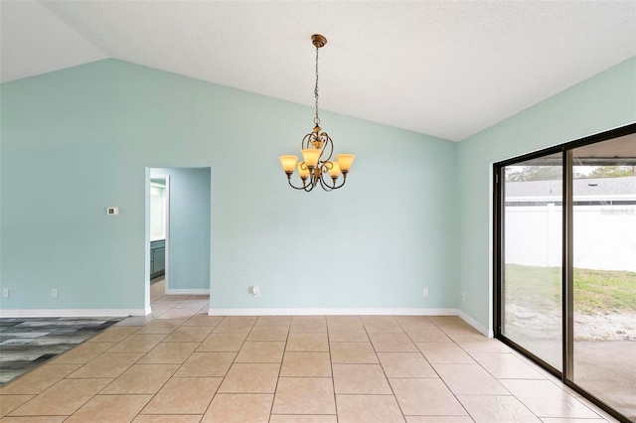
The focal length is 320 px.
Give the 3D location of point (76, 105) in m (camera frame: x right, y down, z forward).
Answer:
(-3.37, -1.47, 4.43)

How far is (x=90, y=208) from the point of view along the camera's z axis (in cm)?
445

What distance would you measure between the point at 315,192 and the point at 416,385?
2.61 meters

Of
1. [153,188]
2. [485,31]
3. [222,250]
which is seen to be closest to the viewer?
[485,31]

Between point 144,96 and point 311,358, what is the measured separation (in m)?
4.08

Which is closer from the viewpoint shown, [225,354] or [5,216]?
[225,354]

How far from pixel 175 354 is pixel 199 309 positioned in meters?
1.61

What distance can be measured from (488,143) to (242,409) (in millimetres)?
3630

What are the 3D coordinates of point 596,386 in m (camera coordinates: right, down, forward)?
(2.12, 1.33, 2.42)

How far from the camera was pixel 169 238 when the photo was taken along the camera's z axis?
227 inches

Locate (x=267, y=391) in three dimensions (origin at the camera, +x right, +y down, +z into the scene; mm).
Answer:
(-402, 1444, 2551)

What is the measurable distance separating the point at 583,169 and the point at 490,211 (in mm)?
1247

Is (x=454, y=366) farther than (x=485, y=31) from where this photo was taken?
Yes

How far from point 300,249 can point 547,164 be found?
2.95m

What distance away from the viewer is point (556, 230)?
9.19ft

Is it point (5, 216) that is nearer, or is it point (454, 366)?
point (454, 366)

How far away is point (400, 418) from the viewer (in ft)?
7.25

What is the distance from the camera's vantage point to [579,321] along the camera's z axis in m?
2.53

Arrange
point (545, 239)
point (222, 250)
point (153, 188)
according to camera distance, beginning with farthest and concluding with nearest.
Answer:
point (153, 188)
point (222, 250)
point (545, 239)

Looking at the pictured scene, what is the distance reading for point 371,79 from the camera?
322 centimetres

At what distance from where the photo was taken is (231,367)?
2.95 metres

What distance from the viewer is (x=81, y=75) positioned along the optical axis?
14.5ft

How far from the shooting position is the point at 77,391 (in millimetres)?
2561
